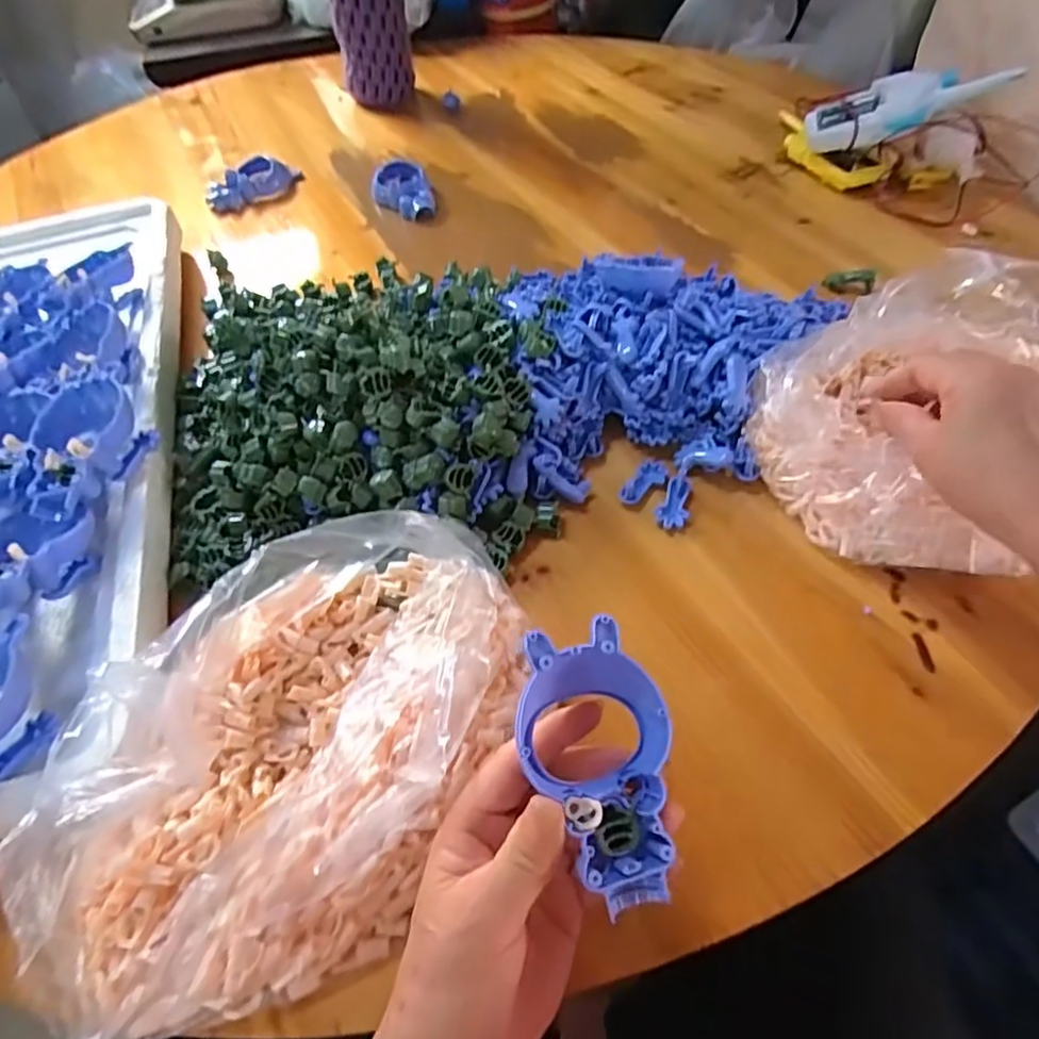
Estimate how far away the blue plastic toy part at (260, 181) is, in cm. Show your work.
Opposite edges: (212, 211), (297, 169)
Actual size ~ 10.1 cm
Size in the image = sqrt((297 - 212)**2 + (211 - 169)**2) = 95 px
Focal length ~ 650 px
Depth = focal length * actual size / size in the image = 650 * 10.1 / 95 = 69.1 cm
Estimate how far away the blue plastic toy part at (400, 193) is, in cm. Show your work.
Opposite edges: (370, 191), (434, 192)
Actual size ~ 6.5 cm
Size in the image = sqrt((434 - 370)**2 + (192 - 191)**2) = 64 px
Depth = focal length * actual size / size in the image = 650 * 6.5 / 64 = 66.0 cm
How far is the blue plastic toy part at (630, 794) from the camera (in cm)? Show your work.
Opposite edges: (596, 615), (663, 904)
Actual size ~ 11.4 cm
Size in the image = sqrt((663 - 596)**2 + (904 - 615)**2) = 297 px
Depth = focal length * actual size / size in the image = 650 * 11.4 / 297 = 24.9 cm
